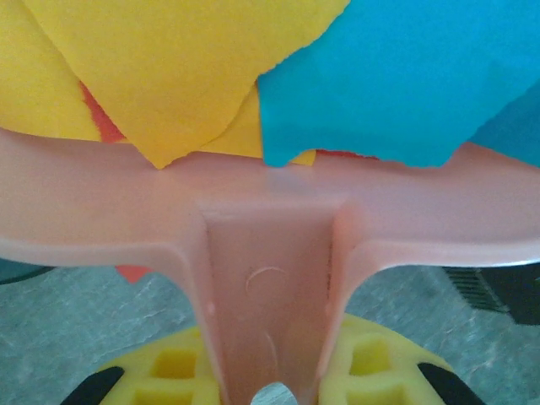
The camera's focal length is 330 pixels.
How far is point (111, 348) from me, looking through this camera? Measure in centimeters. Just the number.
34.8
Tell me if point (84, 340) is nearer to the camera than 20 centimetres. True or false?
false
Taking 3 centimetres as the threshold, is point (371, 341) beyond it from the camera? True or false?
true
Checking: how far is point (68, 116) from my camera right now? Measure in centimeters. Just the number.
6.5
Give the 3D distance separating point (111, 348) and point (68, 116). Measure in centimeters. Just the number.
35.3
